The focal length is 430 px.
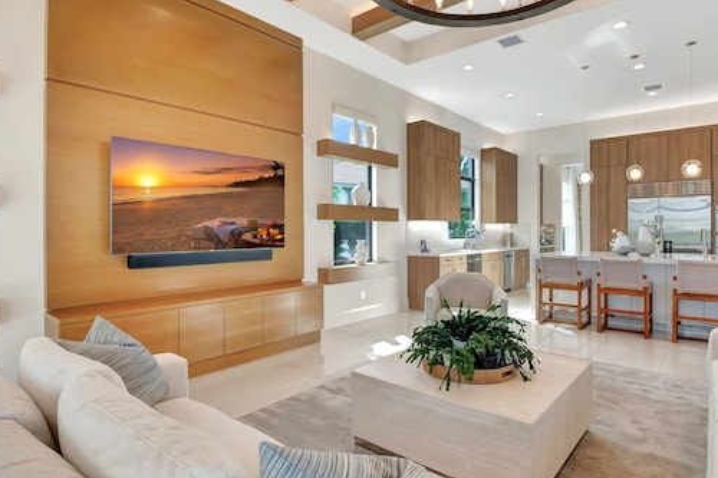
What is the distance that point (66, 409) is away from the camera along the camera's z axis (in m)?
1.06

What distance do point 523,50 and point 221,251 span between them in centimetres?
411

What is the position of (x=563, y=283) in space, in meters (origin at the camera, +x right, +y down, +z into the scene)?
(2.58, 0.56, 5.28)

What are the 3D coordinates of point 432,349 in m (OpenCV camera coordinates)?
(0.41, 0.60, 2.34)

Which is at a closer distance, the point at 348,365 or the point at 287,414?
the point at 287,414

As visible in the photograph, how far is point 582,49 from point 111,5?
191 inches

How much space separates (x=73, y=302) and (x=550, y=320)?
17.2ft

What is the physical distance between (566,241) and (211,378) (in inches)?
319

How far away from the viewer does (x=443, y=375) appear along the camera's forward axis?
2307 mm

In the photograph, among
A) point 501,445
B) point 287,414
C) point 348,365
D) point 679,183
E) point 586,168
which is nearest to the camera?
point 501,445

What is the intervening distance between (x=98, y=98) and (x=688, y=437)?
15.6 feet

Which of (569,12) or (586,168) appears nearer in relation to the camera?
(569,12)

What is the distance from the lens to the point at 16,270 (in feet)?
10.5

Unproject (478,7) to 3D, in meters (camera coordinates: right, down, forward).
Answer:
(1.25, -2.40, 4.37)

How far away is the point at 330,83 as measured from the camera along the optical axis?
5479 mm

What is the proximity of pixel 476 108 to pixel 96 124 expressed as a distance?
590 centimetres

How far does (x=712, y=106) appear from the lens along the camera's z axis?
22.6 feet

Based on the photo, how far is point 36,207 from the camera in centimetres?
327

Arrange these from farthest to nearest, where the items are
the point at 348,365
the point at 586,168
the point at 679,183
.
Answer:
the point at 586,168, the point at 679,183, the point at 348,365

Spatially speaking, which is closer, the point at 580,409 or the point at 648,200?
the point at 580,409

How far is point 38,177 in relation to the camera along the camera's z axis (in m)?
3.28

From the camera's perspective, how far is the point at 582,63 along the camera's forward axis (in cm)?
537

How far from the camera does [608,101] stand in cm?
701
